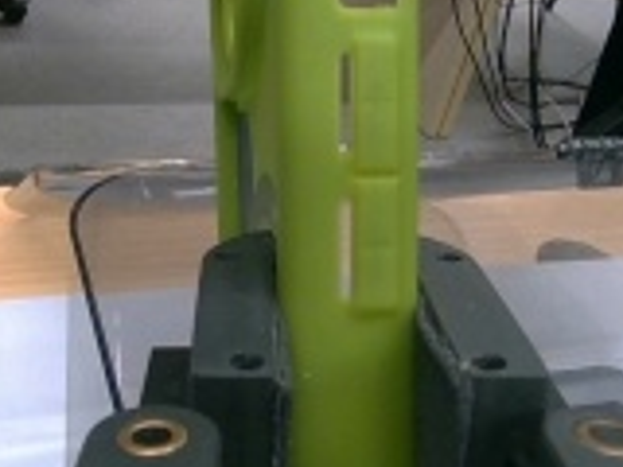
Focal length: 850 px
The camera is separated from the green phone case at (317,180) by 8.8 cm.
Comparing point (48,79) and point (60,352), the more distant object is point (48,79).
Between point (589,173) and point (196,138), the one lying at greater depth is point (196,138).
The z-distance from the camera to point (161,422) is 7.3 cm.
